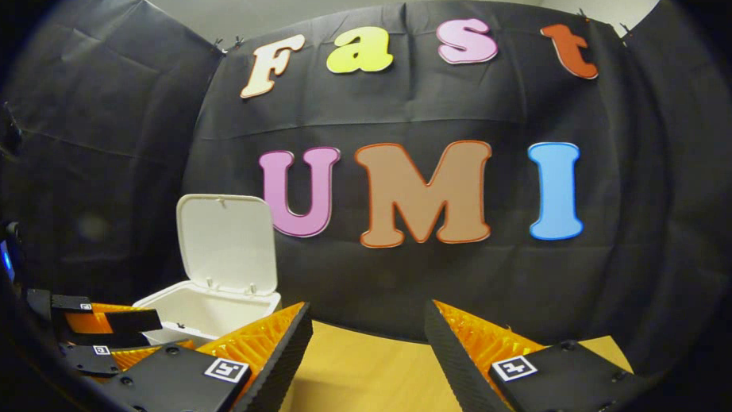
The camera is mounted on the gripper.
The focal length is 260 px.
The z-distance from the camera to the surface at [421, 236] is 64.7 centimeters.
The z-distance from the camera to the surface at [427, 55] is 67.2 centimeters.
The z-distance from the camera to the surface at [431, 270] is 63.5 centimeters.
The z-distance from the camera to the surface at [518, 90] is 56.0 centimeters.
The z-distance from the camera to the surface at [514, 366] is 6.5 centimeters.
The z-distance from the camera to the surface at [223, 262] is 36.3 centimeters.
